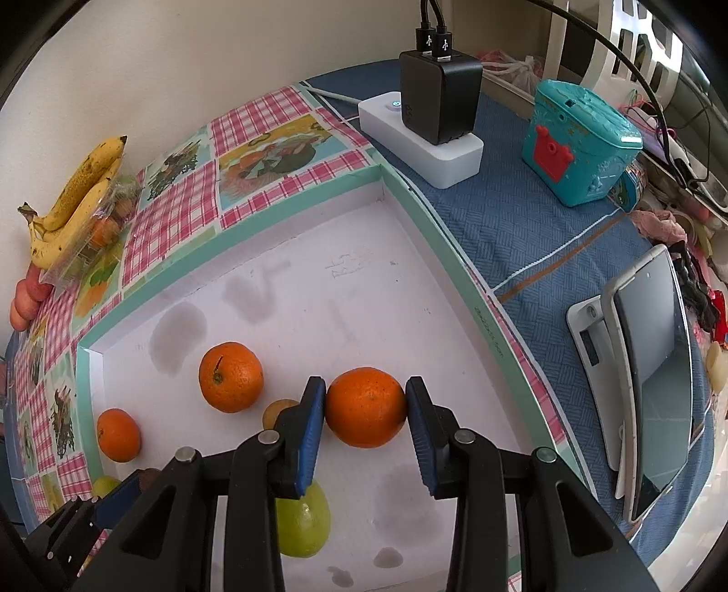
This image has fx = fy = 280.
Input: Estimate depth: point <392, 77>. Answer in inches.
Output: Approximately 10.8 in.
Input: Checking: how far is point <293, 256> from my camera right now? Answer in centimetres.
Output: About 17.3 cm from the camera.
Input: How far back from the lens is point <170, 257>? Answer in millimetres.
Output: Looks like 190 mm.
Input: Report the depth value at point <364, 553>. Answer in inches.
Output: 4.2 in or so.
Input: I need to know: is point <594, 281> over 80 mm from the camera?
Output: Yes
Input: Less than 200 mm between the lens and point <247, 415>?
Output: Yes
